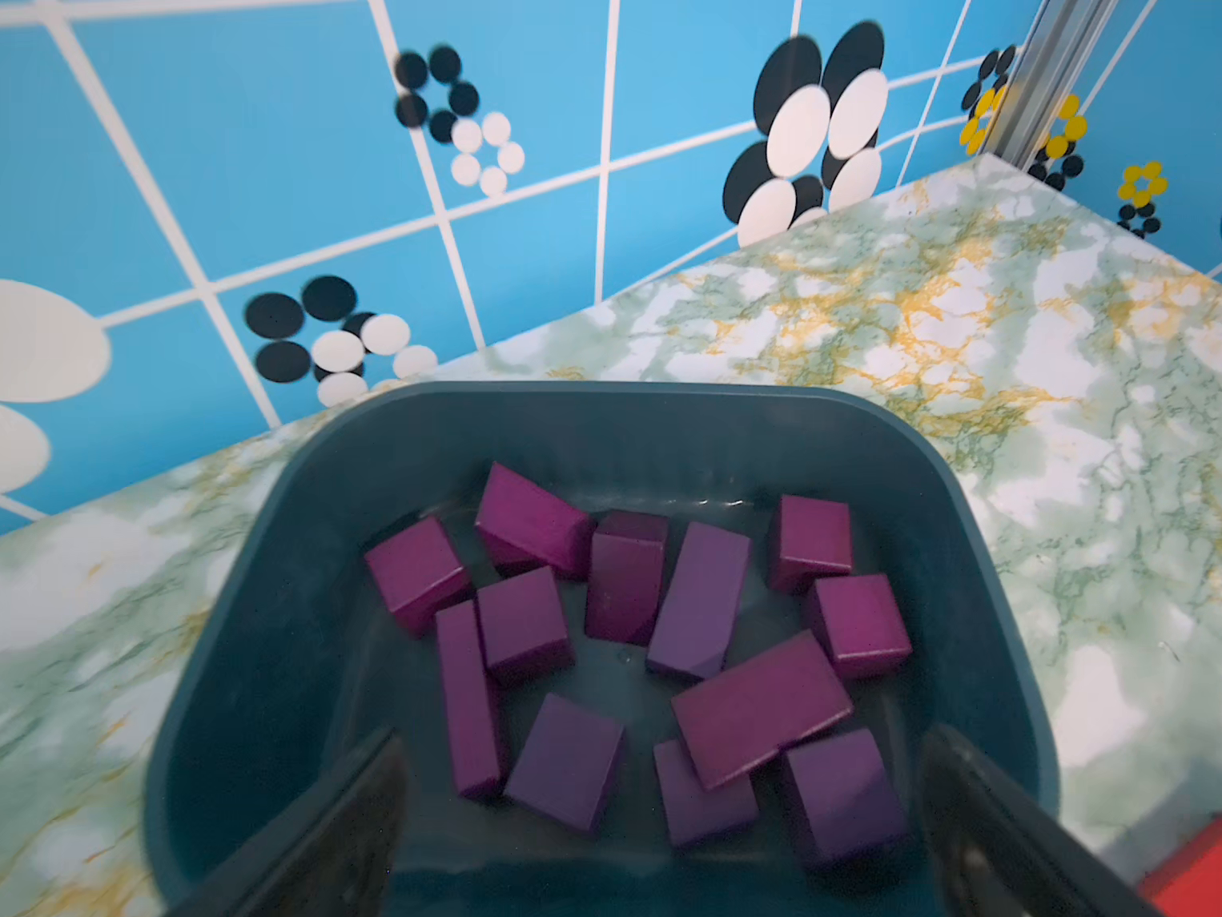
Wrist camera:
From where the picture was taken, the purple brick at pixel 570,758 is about 17.3cm away.
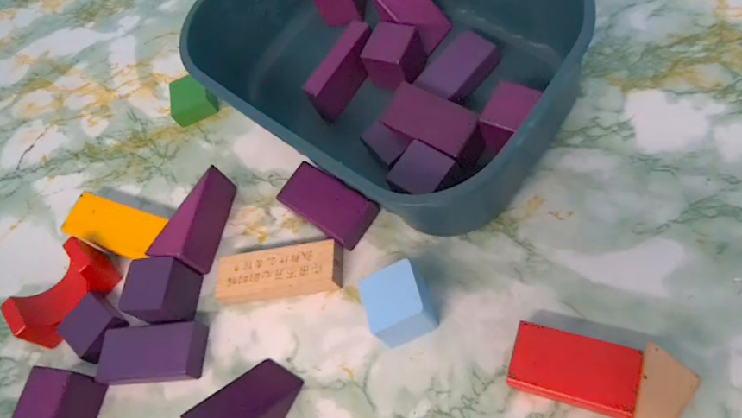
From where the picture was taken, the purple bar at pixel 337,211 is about 34.3cm away.
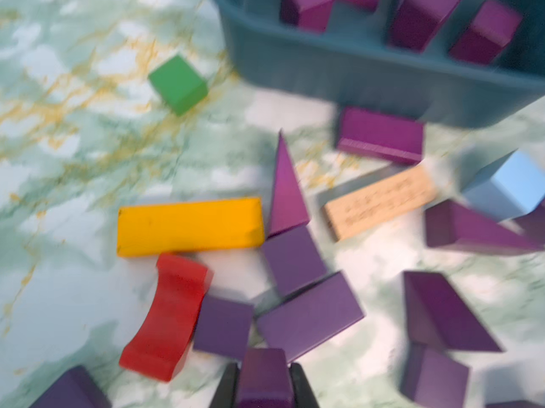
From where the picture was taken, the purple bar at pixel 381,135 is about 20.2cm away.
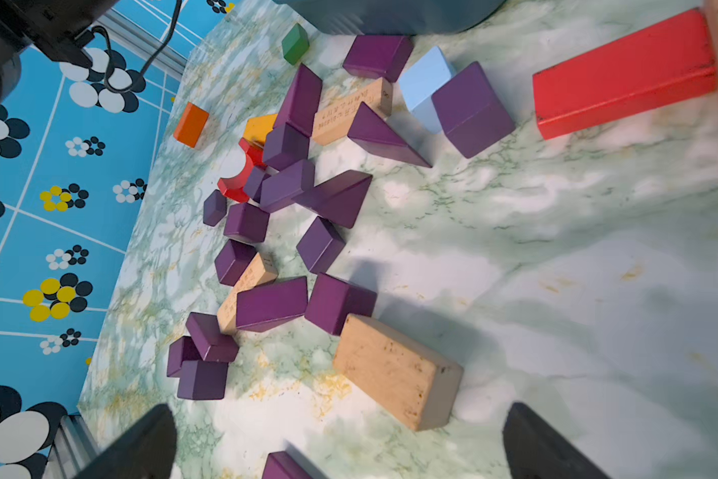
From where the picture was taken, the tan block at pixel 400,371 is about 15.9cm away.
